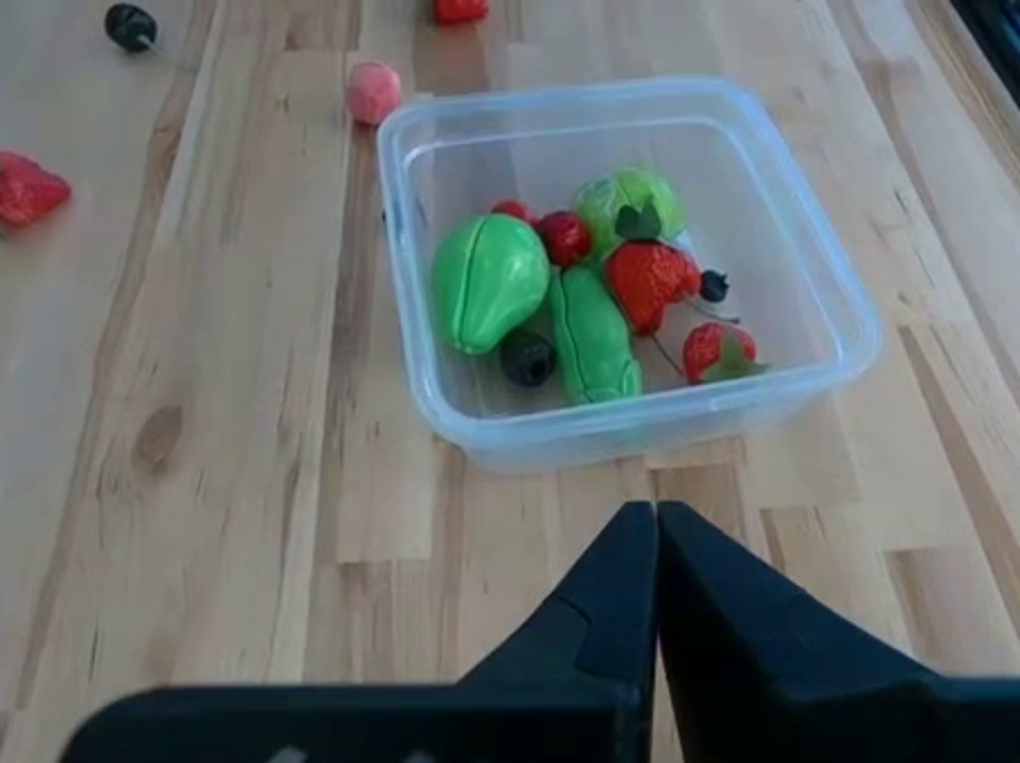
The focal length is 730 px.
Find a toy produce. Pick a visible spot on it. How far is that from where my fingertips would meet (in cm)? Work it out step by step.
Where the fingertips would meet: pixel (662, 533), depth: about 10.9 cm
Toy produce: pixel (577, 286), depth: about 31.7 cm
Ahead = object depth - fingertip depth = 31.7 - 10.9 = 20.8 cm
Right of the fingertips: about -1.7 cm
Down from the fingertips: about -7.1 cm
Straight-line distance = sqrt(ahead^2 + right^2 + down^2) = sqrt(20.8^2 + (-1.7)^2 + (-7.1)^2) = 22.0 cm
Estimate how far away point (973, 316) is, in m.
0.369
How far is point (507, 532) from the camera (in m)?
0.289
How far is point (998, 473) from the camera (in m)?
0.323
